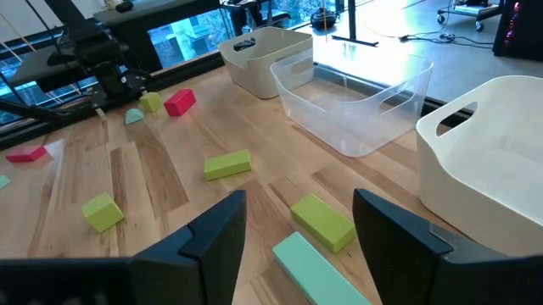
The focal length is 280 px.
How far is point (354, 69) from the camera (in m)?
0.510
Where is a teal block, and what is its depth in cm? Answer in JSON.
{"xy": [328, 291], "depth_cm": 20.5}
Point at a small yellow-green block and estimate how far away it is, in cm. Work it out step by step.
Pixel: (229, 164)
Edge pixels: (203, 171), (249, 159)
Apparent span = √((249 − 203)² + (171 − 159)²) = 48 px
Physical span ≈ 6.2 cm
Depth = focal length × physical span ÷ apparent span = 280 × 6.2 ÷ 48 = 36.2 cm
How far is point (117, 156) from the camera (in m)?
0.465
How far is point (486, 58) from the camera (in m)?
2.345
